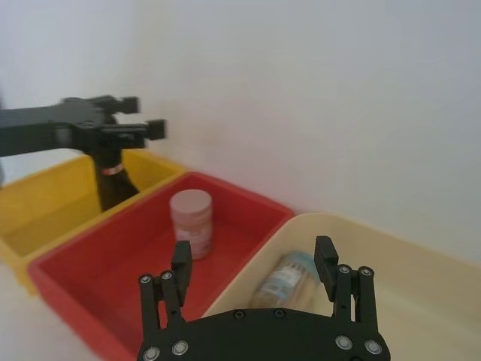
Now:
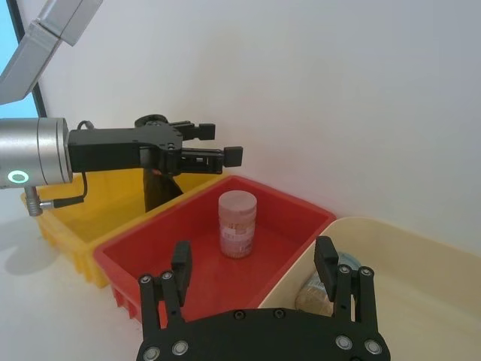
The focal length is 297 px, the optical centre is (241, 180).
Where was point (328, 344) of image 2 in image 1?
on the gripper
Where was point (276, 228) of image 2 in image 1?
[237, 225]
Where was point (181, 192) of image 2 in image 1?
[136, 193]
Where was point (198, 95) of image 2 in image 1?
[149, 88]
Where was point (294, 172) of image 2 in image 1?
[251, 167]
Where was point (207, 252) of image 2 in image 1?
[162, 255]
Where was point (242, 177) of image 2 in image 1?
[198, 173]
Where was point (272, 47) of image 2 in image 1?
[218, 35]
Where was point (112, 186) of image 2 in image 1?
[63, 189]
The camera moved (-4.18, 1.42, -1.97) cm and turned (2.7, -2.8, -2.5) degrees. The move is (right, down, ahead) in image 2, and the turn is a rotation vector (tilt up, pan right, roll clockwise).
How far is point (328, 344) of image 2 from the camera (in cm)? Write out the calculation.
In image 1: it moves with the camera, so can't triangulate
Estimated depth ≈ 10.0 cm
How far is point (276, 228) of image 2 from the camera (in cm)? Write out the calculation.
In image 1: (237, 225)
Lens distortion: small
With the camera's turn undone = (237, 225) rotated by (-2.7, 2.8, 2.5) degrees = (249, 240)
Shift in x = 249 - 276 = -27 px
Pixels from centre = 249 - 241 = 8 px
Depth = (focal length × move right - pixels from centre × move ahead) / shift = (297 × (-4.18) - 8 × (-1.97)) / (-27) = (-1241.46 - (-15.76)) / (-27) = -1225.7 / (-27) = 45.4 cm
